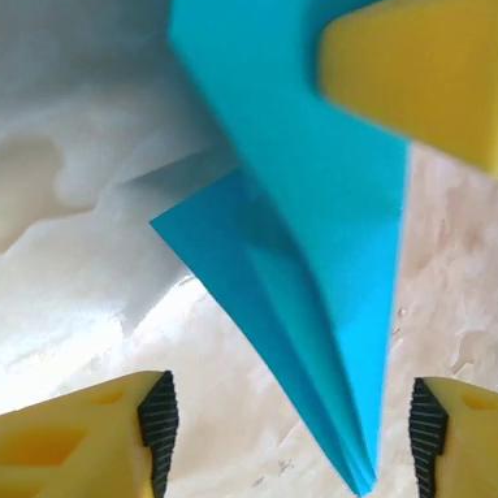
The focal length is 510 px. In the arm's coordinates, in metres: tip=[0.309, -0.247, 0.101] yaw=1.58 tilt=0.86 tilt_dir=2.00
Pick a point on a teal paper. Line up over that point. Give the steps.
Teal paper: at (306, 230)
Going straight down, the gripper lands at: (85, 297)
Offset right in the image ≈ 0.014 m
Offset up in the image ≈ 0.028 m
Image right, in the arm's axes = (cos(yaw), sin(yaw)) = (cos(1.58), sin(1.58)) = (-0.009, 1.000)
Image up, in the arm's axes = (-sin(yaw), cos(yaw)) = (-1.000, -0.009)
Move = offset right * image right + offset up * image up = 0.014 * (-0.009, 1.000) + 0.028 * (-1.000, -0.009) = (-0.028, 0.014) m
New position = tip + move = (0.309, -0.247) + (-0.028, 0.014) = (0.281, -0.233) m
Distance to move = sqrt((-0.028)^2 + 0.014^2) = 0.031 m
Lined up to begin with (within 0.02 m)? 0.031 >= 0.02, so no
